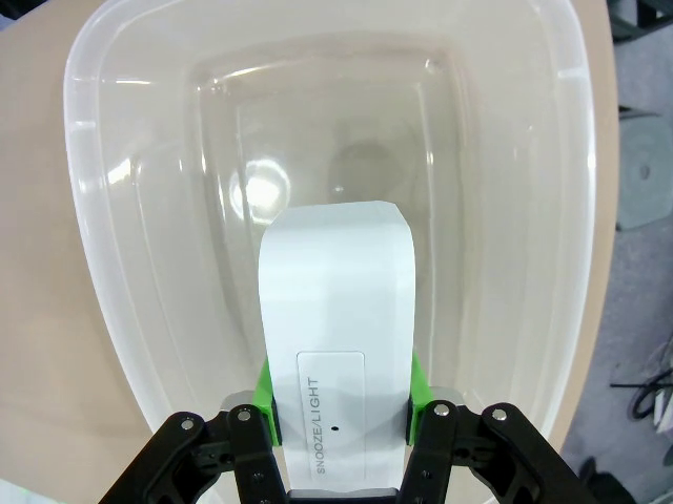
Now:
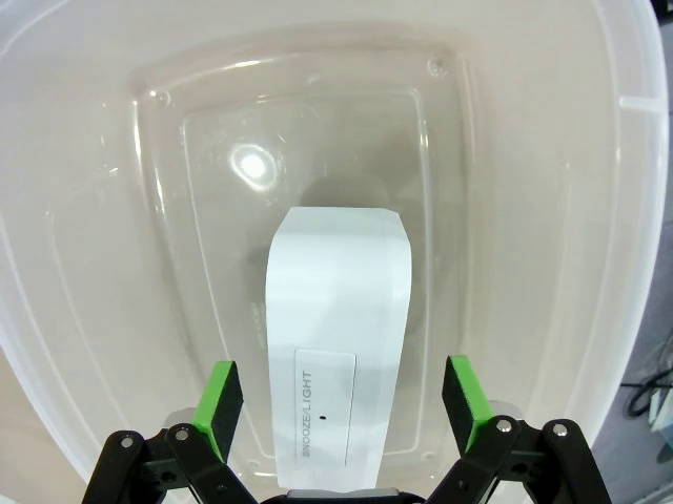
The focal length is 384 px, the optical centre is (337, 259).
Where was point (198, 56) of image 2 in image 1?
[248, 56]
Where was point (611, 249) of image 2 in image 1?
[565, 181]
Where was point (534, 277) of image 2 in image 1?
[517, 223]
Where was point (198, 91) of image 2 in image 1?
[247, 84]
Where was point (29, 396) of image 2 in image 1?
[103, 314]
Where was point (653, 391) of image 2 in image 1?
[657, 391]
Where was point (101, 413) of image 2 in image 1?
[159, 341]
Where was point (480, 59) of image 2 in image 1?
[466, 59]
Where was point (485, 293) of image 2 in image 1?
[480, 247]
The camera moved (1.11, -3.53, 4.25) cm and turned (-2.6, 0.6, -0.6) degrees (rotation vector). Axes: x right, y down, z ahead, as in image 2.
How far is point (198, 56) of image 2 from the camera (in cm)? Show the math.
Same point in image 1: (248, 56)
Lens distortion: too large to triangulate
Depth: about 15.2 cm
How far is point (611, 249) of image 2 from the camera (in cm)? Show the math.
Same point in image 1: (565, 181)
Lens distortion: too large to triangulate
Depth: about 9.8 cm
